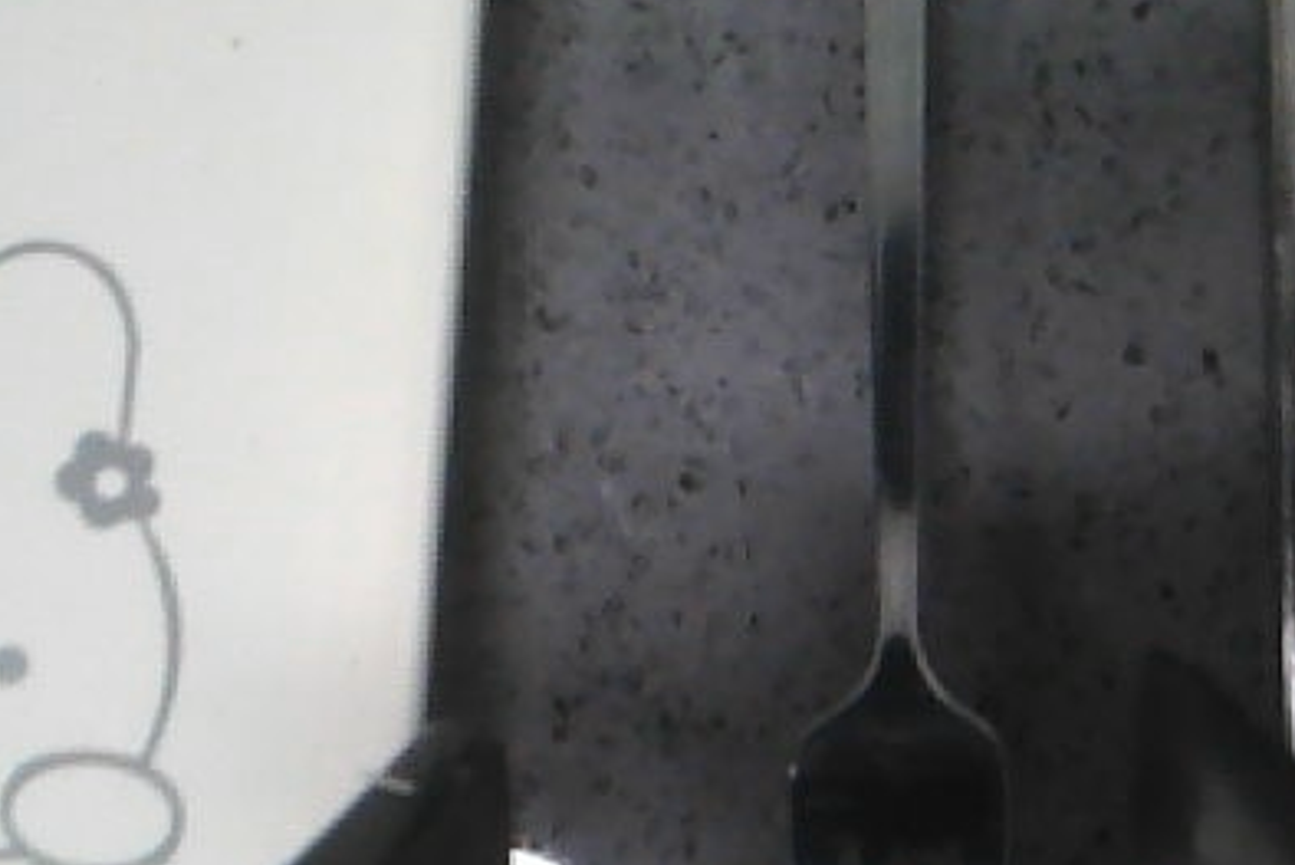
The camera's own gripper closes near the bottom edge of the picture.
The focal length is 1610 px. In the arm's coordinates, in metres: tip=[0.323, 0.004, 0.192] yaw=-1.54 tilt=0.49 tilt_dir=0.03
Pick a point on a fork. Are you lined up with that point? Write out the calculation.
Fork: at (895, 774)
Where the gripper would land: (839, 748)
Gap right in the picture ≈ 0.006 m
Gap up in the picture ≈ -0.003 m
Picture right, in the arm's axes = (cos(yaw), sin(yaw)) = (cos(-1.54), sin(-1.54)) = (0.031, -1.000)
Picture up, in the arm's axes = (-sin(yaw), cos(yaw)) = (1.000, 0.031)
Move = gap right × picture right + gap up × picture up = 0.006 × (0.031, -1.000) + (-0.003) × (1.000, 0.031) = (-0.003, -0.006) m
New position = tip + move = (0.323, 0.004) + (-0.003, -0.006) = (0.320, -0.002) m
Length of the move = √((-0.003)² + (-0.006)²) = 0.007 m
Lined up (within 0.02 m)? 0.007 < 0.02, so yes
